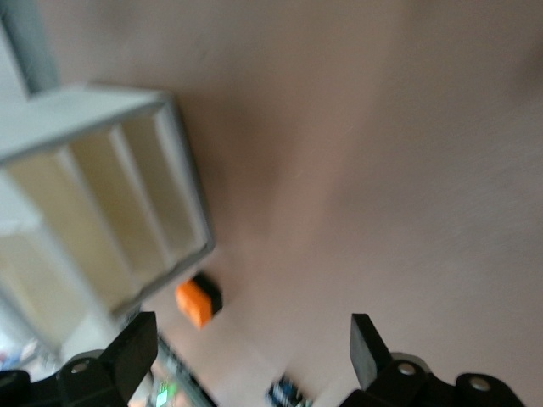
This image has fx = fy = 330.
pixel (135, 13) camera distance ... 0.43 m
pixel (515, 179) z distance from camera ... 0.22 m
camera depth of pixel (82, 30) ... 0.56 m
